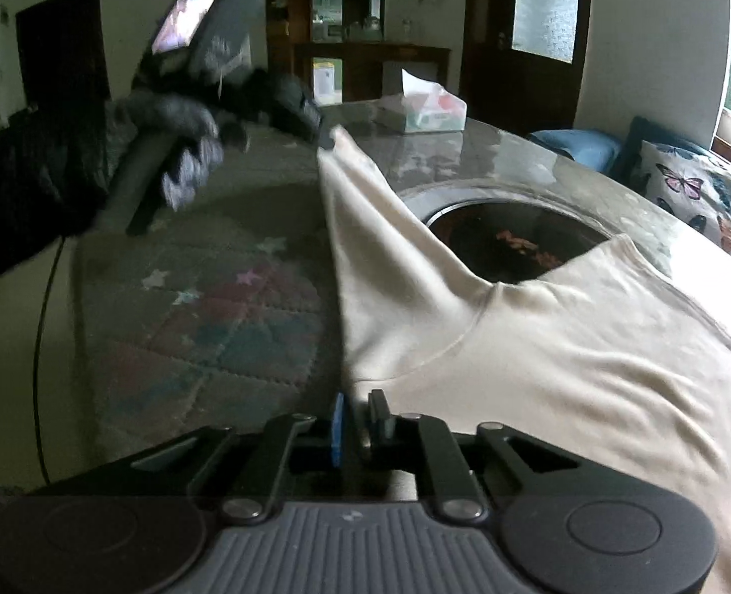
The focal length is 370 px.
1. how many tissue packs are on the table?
just one
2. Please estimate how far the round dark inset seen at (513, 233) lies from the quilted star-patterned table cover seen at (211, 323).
around 10.6 in
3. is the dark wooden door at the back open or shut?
it looks shut
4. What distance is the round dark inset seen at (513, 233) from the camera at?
around 12.9 in
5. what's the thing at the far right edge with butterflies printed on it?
it's a white cushion with a butterfly pattern.
